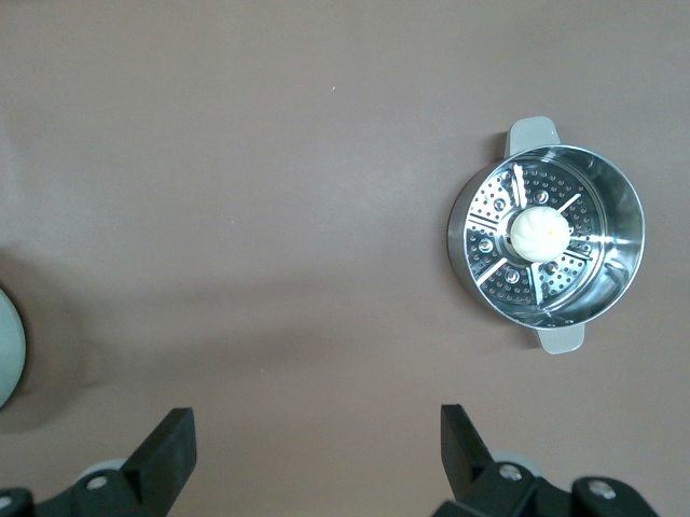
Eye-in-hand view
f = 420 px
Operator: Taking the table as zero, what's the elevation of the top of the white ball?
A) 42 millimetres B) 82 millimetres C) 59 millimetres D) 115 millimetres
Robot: A
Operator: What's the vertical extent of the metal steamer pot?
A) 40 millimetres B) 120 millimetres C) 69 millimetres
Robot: C
